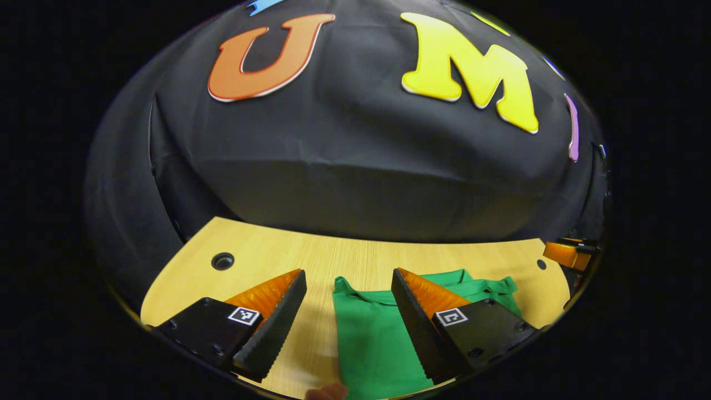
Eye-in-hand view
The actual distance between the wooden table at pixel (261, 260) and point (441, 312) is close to 0.30m.
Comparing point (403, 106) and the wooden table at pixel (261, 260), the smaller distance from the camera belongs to point (403, 106).
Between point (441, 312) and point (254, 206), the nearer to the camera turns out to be point (441, 312).
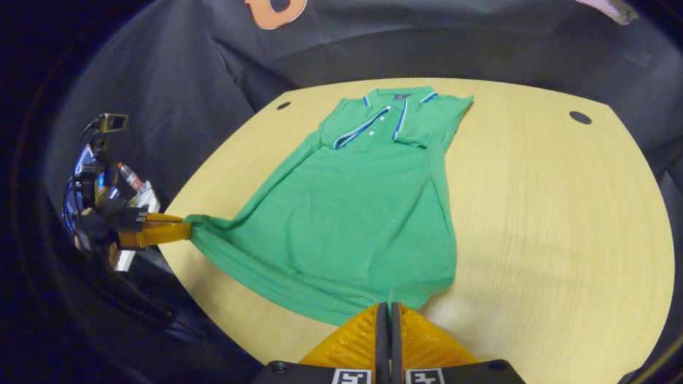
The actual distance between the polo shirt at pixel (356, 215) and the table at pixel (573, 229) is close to 0.28m.
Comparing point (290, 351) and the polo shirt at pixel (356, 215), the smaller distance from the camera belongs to point (290, 351).
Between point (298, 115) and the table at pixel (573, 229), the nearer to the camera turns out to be the table at pixel (573, 229).
